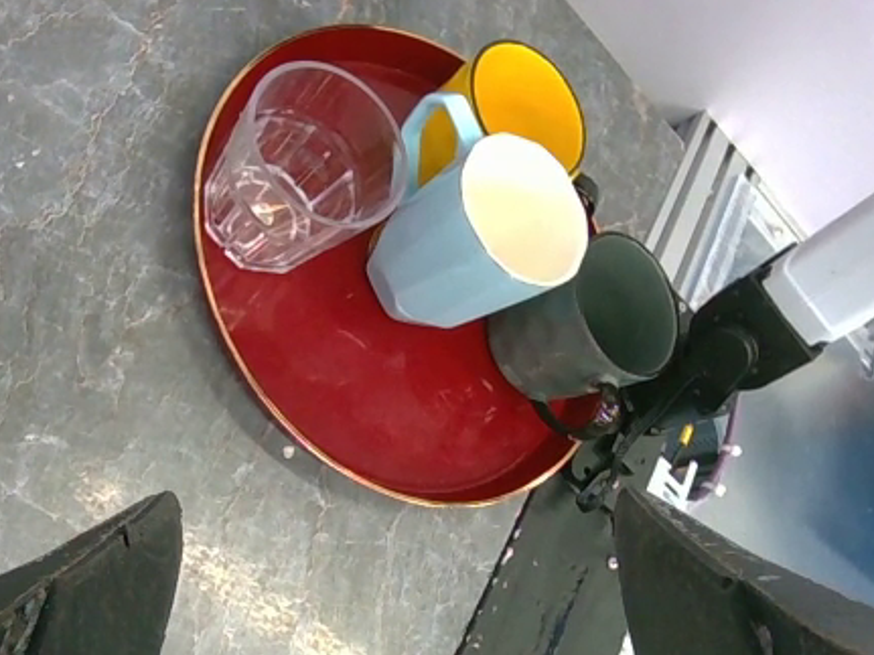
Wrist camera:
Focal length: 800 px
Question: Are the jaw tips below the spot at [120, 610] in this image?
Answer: no

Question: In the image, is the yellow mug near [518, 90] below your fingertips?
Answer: no

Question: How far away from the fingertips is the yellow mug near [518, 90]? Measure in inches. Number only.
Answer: 15.3

